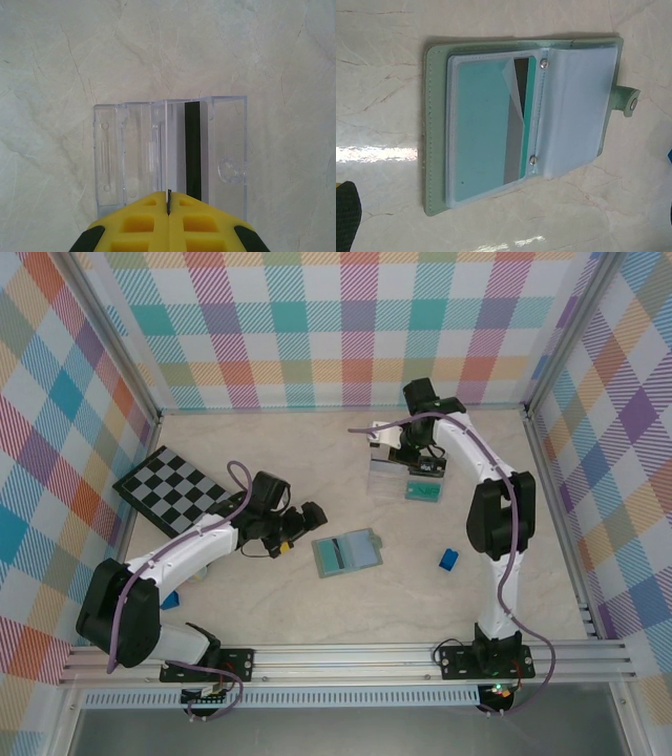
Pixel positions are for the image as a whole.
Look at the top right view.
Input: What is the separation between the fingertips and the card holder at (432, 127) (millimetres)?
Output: 93 millimetres
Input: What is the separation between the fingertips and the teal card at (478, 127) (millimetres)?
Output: 96 millimetres
